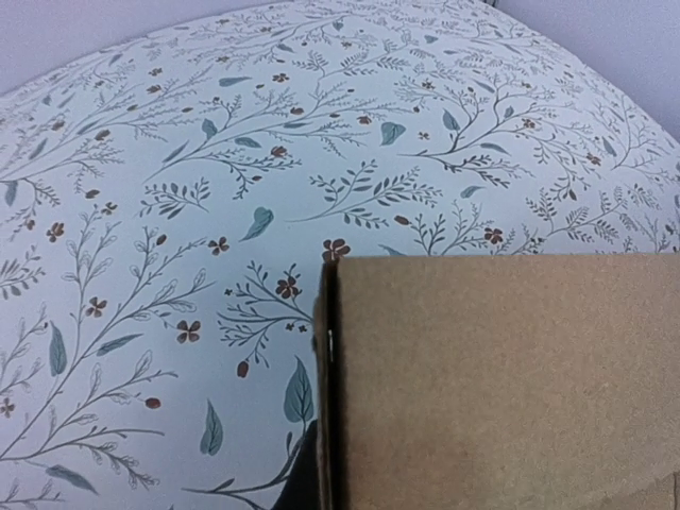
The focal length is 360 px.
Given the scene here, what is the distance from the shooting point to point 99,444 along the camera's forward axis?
135 mm

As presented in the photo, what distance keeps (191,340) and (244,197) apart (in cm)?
9.9

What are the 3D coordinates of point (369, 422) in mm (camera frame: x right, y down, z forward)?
(5, 25, 49)

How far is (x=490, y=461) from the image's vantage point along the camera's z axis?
0.150 feet

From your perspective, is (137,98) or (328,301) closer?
(328,301)

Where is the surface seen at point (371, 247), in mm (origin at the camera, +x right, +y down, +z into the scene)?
(20, -1, 211)

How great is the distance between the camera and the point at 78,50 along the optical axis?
353 mm

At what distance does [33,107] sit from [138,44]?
0.16 metres

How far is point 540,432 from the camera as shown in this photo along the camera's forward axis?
0.157ft

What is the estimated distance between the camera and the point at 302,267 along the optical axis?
20.1 centimetres

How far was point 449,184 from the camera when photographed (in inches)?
9.68

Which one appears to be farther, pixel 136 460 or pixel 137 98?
pixel 137 98

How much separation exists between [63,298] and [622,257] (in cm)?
26.0

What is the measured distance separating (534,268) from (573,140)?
12.91 inches

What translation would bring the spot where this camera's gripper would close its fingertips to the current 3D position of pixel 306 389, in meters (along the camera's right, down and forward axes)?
(-0.015, 0.014, 0.071)

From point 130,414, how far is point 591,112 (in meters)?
0.52

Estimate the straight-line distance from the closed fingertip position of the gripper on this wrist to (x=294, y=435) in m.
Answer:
0.07

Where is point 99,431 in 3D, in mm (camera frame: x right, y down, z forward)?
(-119, 91, 139)

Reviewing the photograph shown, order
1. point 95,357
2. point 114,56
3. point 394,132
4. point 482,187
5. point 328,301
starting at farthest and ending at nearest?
1. point 114,56
2. point 394,132
3. point 482,187
4. point 95,357
5. point 328,301

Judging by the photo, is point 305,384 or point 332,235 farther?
point 332,235

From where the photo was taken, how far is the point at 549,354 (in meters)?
0.06

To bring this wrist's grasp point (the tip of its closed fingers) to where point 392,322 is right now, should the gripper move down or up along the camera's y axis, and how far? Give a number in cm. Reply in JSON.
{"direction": "up", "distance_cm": 4.1}

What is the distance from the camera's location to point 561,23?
0.49 meters

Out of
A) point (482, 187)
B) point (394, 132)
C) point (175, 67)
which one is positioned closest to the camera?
point (482, 187)

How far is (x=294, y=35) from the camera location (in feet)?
1.23

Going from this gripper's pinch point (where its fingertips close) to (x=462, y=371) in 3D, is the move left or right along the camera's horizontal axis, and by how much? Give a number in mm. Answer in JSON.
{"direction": "right", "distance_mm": 20}

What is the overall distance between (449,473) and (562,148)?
34.0cm
